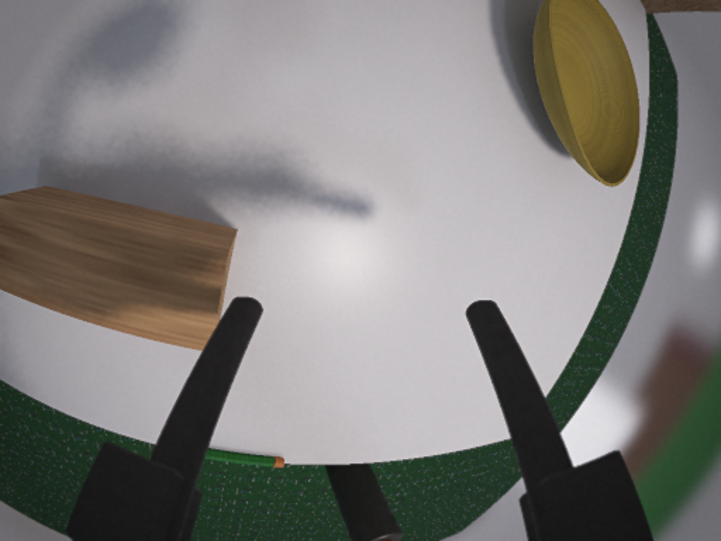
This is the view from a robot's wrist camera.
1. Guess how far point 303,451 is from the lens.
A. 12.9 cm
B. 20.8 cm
B. 20.8 cm
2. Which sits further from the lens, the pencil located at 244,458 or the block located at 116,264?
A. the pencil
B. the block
A. the pencil
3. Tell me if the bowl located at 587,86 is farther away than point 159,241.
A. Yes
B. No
A. Yes
